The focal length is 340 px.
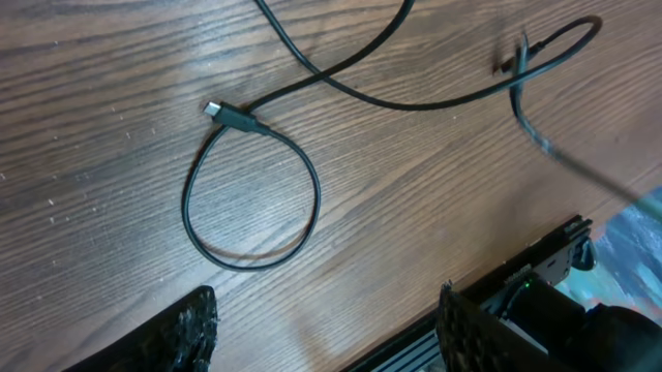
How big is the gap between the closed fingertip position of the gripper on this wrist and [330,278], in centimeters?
20.6

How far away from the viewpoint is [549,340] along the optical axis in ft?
1.107

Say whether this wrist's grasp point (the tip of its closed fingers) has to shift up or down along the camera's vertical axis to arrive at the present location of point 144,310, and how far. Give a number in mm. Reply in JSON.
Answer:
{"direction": "down", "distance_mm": 51}

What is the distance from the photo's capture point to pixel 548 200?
414 millimetres

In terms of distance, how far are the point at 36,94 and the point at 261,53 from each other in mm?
112

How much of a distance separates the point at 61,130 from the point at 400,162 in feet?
0.735

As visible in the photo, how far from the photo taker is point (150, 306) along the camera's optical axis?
0.229 m

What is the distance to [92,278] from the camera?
0.670ft

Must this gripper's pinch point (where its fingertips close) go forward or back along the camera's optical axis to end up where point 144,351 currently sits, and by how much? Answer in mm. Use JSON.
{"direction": "back", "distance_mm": 35}

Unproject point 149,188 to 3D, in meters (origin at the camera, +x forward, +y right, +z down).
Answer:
(0.199, -0.108, 0.001)

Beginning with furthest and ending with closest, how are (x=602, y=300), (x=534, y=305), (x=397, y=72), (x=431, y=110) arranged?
(x=602, y=300) → (x=534, y=305) → (x=431, y=110) → (x=397, y=72)

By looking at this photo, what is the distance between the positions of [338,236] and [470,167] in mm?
146

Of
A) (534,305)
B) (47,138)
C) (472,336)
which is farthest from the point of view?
(534,305)

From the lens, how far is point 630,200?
20.77 inches

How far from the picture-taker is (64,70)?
0.526 ft

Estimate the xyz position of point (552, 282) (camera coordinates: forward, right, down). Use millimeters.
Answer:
(442, 293, 127)

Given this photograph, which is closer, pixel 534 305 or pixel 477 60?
pixel 477 60

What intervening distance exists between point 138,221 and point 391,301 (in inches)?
9.89

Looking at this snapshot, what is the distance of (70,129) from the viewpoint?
6.70 inches

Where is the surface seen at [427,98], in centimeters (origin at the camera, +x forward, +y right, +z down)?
(26.6, 7.6, -7.0)

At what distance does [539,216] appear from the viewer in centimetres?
41.9

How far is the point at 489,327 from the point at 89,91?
0.199 m

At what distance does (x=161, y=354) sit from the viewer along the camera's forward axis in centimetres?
6.5

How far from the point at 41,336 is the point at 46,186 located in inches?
3.95

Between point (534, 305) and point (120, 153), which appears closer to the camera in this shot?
point (120, 153)

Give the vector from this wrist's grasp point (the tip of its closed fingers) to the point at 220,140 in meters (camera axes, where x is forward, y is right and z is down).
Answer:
(0.111, -0.067, -0.062)

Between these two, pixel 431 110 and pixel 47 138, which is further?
pixel 431 110
